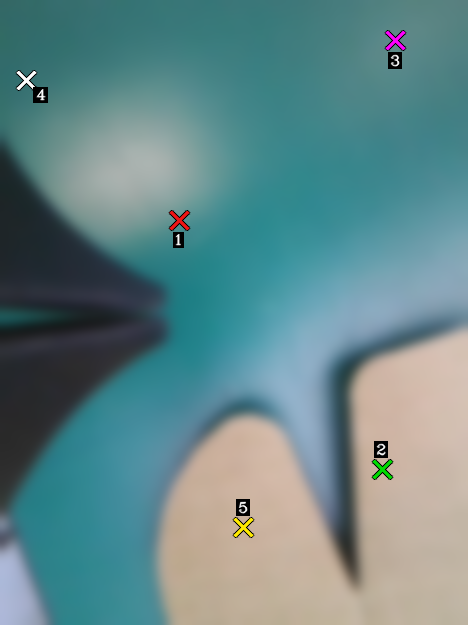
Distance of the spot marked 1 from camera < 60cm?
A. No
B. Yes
B
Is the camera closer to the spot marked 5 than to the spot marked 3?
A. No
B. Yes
B
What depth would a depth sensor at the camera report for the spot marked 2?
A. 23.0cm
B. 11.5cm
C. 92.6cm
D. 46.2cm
A
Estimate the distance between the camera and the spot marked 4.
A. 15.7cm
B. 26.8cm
B
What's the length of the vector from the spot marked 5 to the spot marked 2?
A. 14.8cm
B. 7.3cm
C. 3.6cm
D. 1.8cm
B
